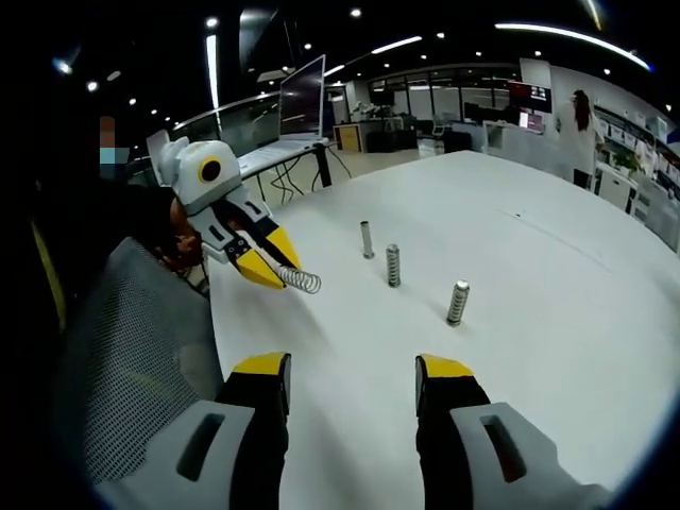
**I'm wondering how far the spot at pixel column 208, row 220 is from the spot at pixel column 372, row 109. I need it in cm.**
548.5

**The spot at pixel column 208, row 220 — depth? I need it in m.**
0.200

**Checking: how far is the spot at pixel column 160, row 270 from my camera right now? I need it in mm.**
250

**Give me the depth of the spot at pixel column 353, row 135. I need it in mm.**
4591

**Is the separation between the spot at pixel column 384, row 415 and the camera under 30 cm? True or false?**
True.

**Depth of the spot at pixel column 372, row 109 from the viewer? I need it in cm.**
439.9

